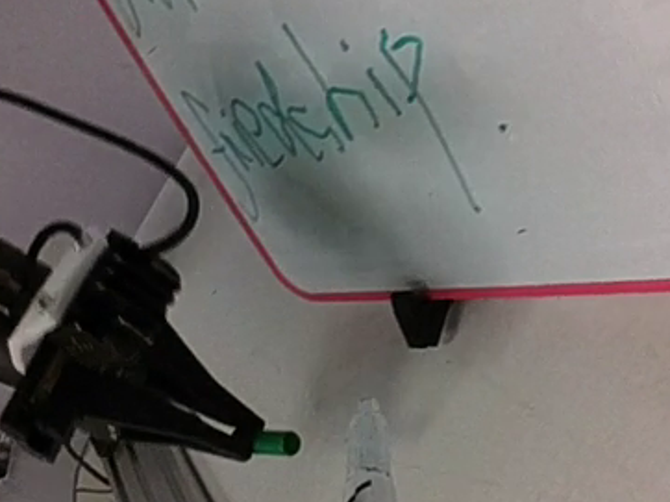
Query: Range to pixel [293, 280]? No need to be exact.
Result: approx. 0.40 m
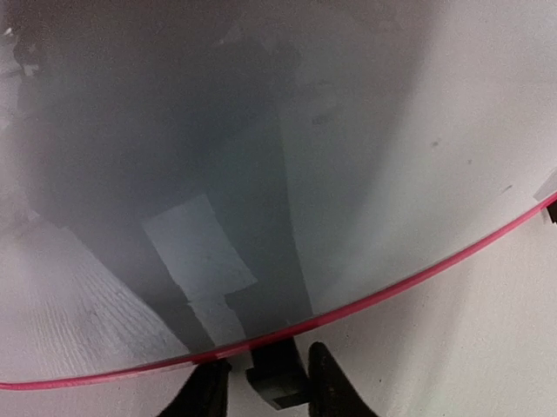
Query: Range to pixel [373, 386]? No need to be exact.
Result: approx. 0.09 m
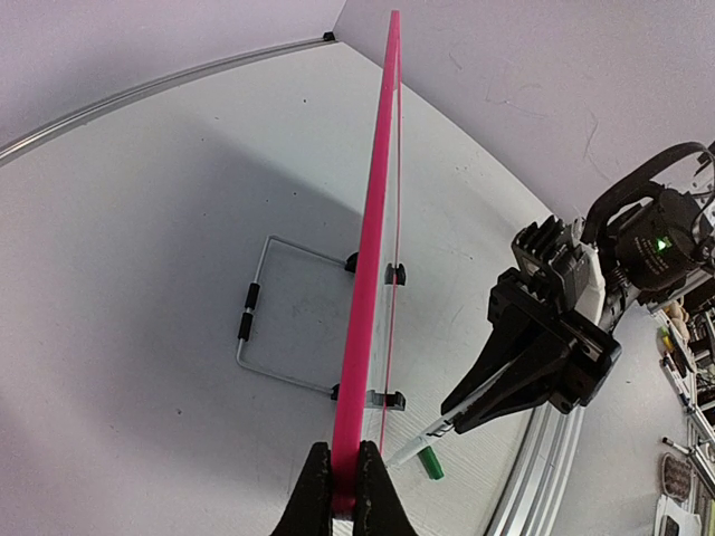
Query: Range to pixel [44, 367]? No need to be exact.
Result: approx. 0.26 m
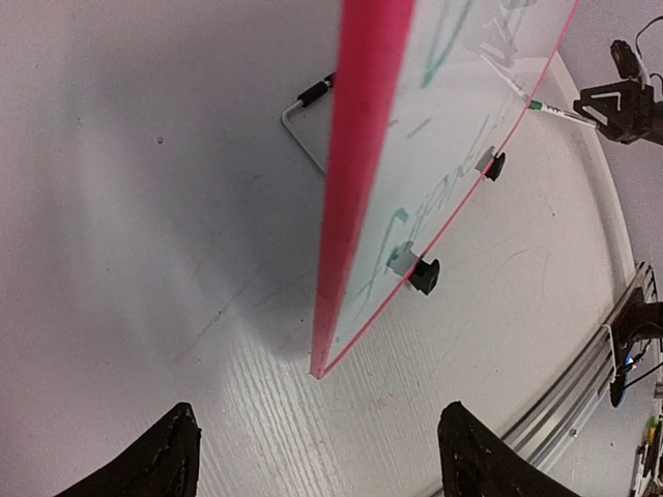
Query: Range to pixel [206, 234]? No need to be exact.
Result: approx. 0.21 m
